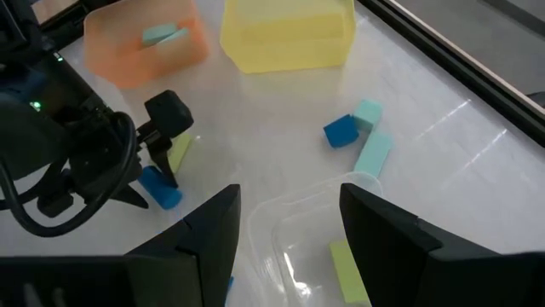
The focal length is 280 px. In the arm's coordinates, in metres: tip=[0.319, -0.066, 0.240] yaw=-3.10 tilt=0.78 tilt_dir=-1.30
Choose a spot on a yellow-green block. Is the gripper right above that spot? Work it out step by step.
Yellow-green block: at (354, 292)
Where the gripper would land: (326, 246)
Gap right in the image: about 0.026 m
Gap up in the image: about -0.048 m
Image right, in the arm's axes = (cos(yaw), sin(yaw)) = (cos(-3.10), sin(-3.10)) = (-0.999, -0.042)
Image up, in the arm's axes = (-sin(yaw), cos(yaw)) = (0.042, -0.999)
Move = gap right * image right + gap up * image up = 0.026 * (-0.999, -0.042) + (-0.048) * (0.042, -0.999) = (-0.028, 0.047) m
Target = tip + move = (0.319, -0.066) + (-0.028, 0.047) = (0.291, -0.019) m
Distance to move = sqrt((-0.028)^2 + 0.047^2) = 0.055 m
Lined up (within 0.02 m)? 0.055 >= 0.02, so no
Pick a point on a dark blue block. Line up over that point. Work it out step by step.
Dark blue block: at (341, 130)
Where the gripper would land: (326, 246)
Gap right in the image: about 0.031 m
Gap up in the image: about 0.139 m
Image right, in the arm's axes = (cos(yaw), sin(yaw)) = (cos(-3.10), sin(-3.10)) = (-0.999, -0.042)
Image up, in the arm's axes = (-sin(yaw), cos(yaw)) = (0.042, -0.999)
Move = gap right * image right + gap up * image up = 0.031 * (-0.999, -0.042) + 0.139 * (0.042, -0.999) = (-0.025, -0.140) m
Target = tip + move = (0.319, -0.066) + (-0.025, -0.140) = (0.294, -0.206) m
Distance to move = sqrt((-0.025)^2 + (-0.140)^2) = 0.142 m
Lined up to begin with (within 0.02 m)? 0.142 >= 0.02, so no
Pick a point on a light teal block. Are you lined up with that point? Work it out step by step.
Light teal block: at (379, 143)
Where the gripper would land: (326, 246)
Gap right in the image: about 0.075 m
Gap up in the image: about 0.120 m
Image right, in the arm's axes = (cos(yaw), sin(yaw)) = (cos(-3.10), sin(-3.10)) = (-0.999, -0.042)
Image up, in the arm's axes = (-sin(yaw), cos(yaw)) = (0.042, -0.999)
Move = gap right * image right + gap up * image up = 0.075 * (-0.999, -0.042) + 0.120 * (0.042, -0.999) = (-0.070, -0.123) m
Target = tip + move = (0.319, -0.066) + (-0.070, -0.123) = (0.249, -0.189) m
Distance to move = sqrt((-0.070)^2 + (-0.123)^2) = 0.142 m
Lined up (within 0.02 m)? 0.142 >= 0.02, so no
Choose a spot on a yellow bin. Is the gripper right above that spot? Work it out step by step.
Yellow bin: at (283, 34)
Where the gripper would land: (326, 246)
Gap right in the image: about -0.044 m
Gap up in the image: about 0.330 m
Image right, in the arm's axes = (cos(yaw), sin(yaw)) = (cos(-3.10), sin(-3.10)) = (-0.999, -0.042)
Image up, in the arm's axes = (-sin(yaw), cos(yaw)) = (0.042, -0.999)
Move = gap right * image right + gap up * image up = -0.044 * (-0.999, -0.042) + 0.330 * (0.042, -0.999) = (0.058, -0.328) m
Target = tip + move = (0.319, -0.066) + (0.058, -0.328) = (0.377, -0.394) m
Distance to move = sqrt(0.058^2 + (-0.328)^2) = 0.333 m
Lined up (within 0.02 m)? 0.333 >= 0.02, so no
